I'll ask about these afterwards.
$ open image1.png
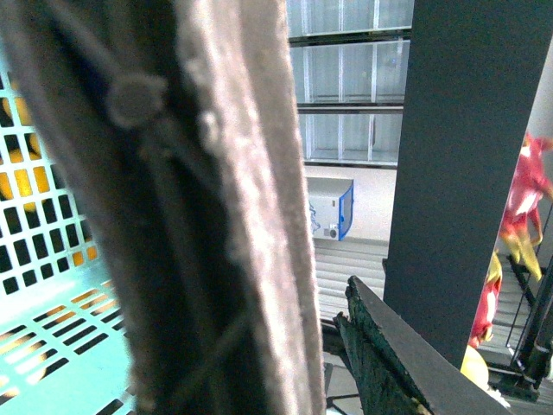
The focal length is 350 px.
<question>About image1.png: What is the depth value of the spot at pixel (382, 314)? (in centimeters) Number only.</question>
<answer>8.0</answer>
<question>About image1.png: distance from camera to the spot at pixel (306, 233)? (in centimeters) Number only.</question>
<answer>8.2</answer>
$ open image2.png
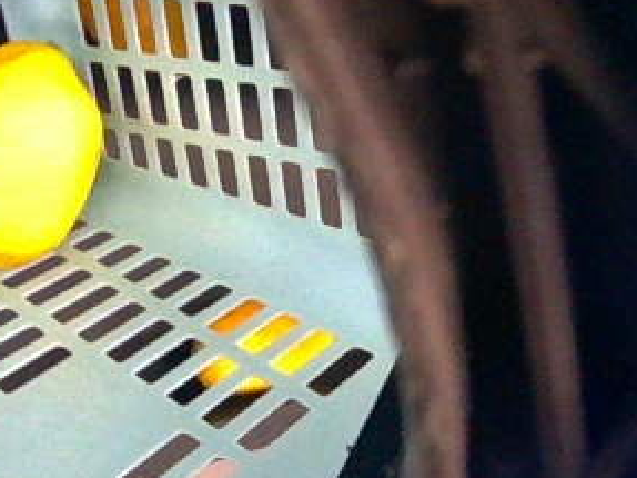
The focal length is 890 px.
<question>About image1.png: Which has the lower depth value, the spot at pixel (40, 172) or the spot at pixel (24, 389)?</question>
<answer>spot at pixel (24, 389)</answer>
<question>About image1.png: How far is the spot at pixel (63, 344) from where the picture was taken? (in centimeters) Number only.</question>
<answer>25.1</answer>
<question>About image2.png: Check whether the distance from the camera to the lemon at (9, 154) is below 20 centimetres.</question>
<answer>No.</answer>
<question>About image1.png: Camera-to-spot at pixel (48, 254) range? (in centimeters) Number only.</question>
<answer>28.2</answer>
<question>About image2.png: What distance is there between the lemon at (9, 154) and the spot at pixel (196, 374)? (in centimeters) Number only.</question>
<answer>10.3</answer>
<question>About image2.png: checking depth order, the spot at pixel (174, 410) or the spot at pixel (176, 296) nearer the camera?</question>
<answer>spot at pixel (174, 410)</answer>
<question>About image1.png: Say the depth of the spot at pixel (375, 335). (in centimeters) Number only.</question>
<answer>7.8</answer>
